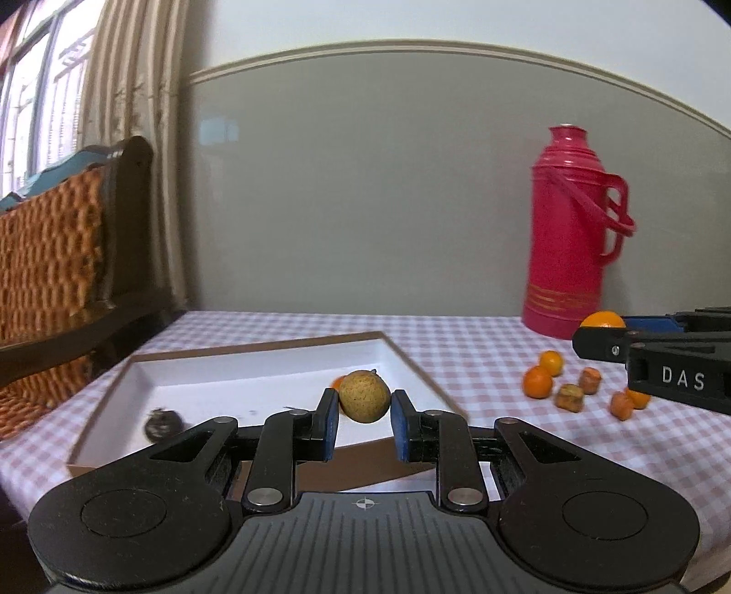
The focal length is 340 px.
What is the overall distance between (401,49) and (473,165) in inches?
11.31

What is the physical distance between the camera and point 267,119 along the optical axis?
601mm

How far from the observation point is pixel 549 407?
1.096 feet

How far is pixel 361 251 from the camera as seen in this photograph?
0.666 metres

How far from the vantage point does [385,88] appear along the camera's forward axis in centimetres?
56.2

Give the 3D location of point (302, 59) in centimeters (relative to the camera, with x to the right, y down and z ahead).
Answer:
(-13.1, -53.2, 55.4)

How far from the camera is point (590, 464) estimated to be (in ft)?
0.207

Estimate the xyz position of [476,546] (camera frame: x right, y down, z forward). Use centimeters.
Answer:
(1.9, 3.9, 4.6)

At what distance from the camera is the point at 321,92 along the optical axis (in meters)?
0.575

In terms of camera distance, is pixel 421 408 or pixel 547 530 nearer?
pixel 547 530

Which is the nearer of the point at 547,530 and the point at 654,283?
the point at 547,530

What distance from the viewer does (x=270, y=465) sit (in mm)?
72

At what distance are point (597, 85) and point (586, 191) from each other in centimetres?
35.0

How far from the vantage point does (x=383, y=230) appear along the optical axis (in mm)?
649

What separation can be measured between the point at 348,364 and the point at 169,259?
0.497 m

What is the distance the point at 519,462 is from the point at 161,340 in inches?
23.86

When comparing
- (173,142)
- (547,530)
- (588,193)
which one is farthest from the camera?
(173,142)

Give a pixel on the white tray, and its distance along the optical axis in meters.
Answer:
(256, 375), 0.406 meters
